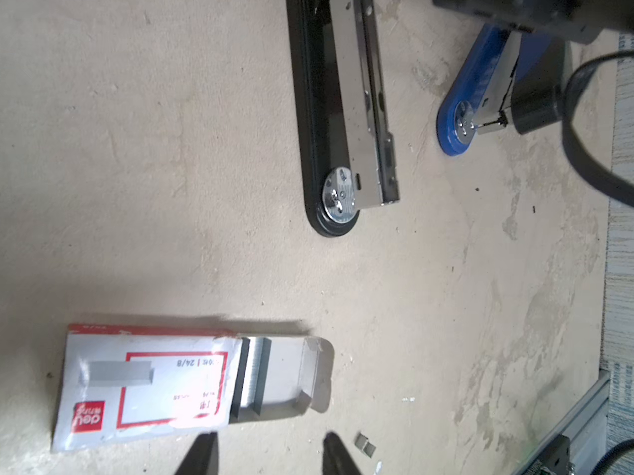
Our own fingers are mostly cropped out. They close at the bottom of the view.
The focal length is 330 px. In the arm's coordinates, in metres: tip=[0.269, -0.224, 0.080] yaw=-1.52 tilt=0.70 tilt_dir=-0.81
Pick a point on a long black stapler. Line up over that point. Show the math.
Long black stapler: at (348, 160)
Spot straight below the gripper: (192, 387)
Gap right in the image ≈ 0.083 m
Gap up in the image ≈ 0.098 m
Image right, in the arm's axes = (cos(yaw), sin(yaw)) = (cos(-1.52), sin(-1.52)) = (0.051, -0.999)
Image up, in the arm's axes = (-sin(yaw), cos(yaw)) = (0.999, 0.051)
Move = gap right * image right + gap up * image up = 0.083 * (0.051, -0.999) + 0.098 * (0.999, 0.051) = (0.102, -0.078) m
Goal = tip + move = (0.269, -0.224) + (0.102, -0.078) = (0.371, -0.302) m
Length of the move = sqrt(0.102^2 + (-0.078)^2) = 0.128 m
Lined up before moving (within 0.02 m)? 0.128 >= 0.02, so no
